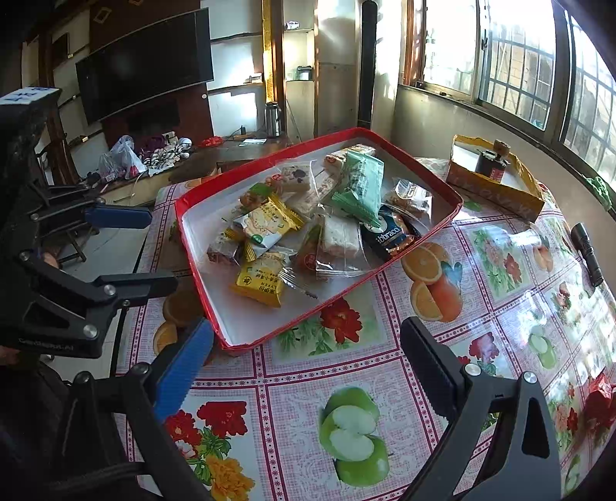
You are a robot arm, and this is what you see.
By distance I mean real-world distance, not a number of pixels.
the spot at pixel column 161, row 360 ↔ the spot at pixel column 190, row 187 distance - 12.1 inches
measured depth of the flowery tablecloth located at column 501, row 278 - 8.6 inches
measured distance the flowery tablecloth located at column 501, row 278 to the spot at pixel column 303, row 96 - 80.8 inches
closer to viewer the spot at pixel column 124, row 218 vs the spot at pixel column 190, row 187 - the spot at pixel column 124, row 218
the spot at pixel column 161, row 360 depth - 2.7 inches
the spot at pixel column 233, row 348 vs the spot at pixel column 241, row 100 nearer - the spot at pixel column 233, row 348
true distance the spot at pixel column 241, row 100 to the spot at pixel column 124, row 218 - 80.3 inches
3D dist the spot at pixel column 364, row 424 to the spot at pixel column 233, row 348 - 4.6 inches
